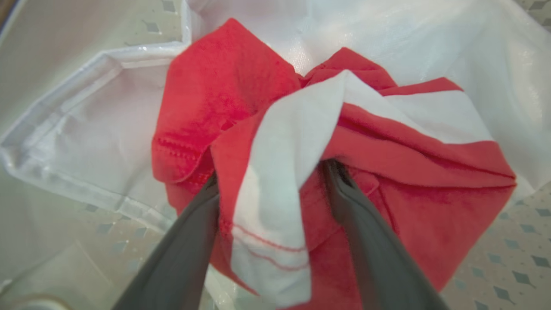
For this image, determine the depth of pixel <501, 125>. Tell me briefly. The depth of pixel <501, 125> is 12.3 cm.
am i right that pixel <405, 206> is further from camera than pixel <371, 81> No.
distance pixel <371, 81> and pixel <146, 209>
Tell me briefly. The direct distance between pixel <371, 81> and pixel <146, 209> works out to 15.7 cm.
